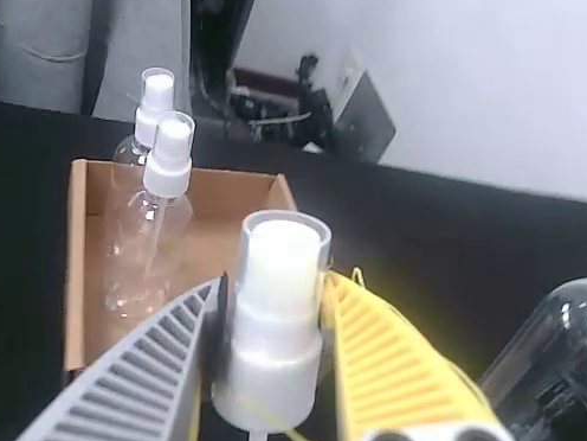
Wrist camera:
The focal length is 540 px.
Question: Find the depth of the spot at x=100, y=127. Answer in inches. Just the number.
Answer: 18.3

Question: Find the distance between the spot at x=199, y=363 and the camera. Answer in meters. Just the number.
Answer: 0.109

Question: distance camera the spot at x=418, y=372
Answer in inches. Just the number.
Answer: 3.8

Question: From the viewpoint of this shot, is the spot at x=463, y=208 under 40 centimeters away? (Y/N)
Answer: N.

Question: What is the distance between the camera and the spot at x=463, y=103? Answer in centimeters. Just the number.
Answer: 110.9

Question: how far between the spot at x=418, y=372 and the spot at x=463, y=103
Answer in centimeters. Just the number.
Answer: 109.9

